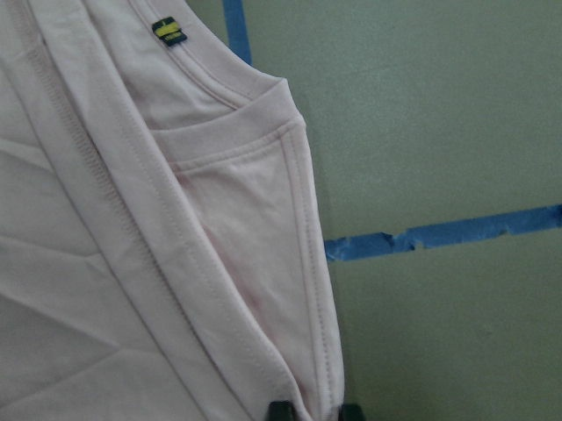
Distance from camera to the spot at pixel x=363, y=89 minus distance to the spot at pixel x=521, y=351: what is it?
About 0.035 m further away.
Distance from camera to the spot at pixel x=277, y=23 minus distance to the spot at pixel x=438, y=341: what is it?
About 0.044 m further away.
Estimate depth: the spot at pixel x=22, y=199.
0.180 m, roughly.
